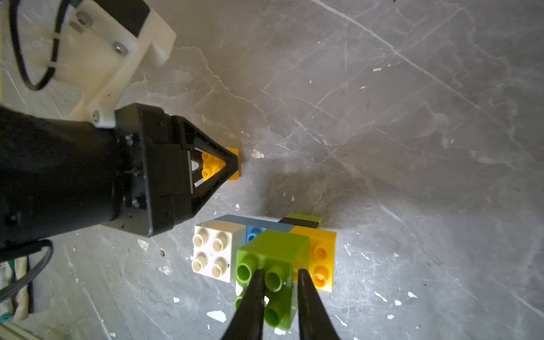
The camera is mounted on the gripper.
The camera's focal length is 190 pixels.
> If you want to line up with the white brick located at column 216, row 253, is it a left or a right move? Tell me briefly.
For the white brick located at column 216, row 253, it's left.
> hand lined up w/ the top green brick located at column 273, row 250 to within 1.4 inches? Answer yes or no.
Yes
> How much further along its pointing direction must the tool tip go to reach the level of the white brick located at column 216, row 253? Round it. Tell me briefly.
1 inch from the fingertips.
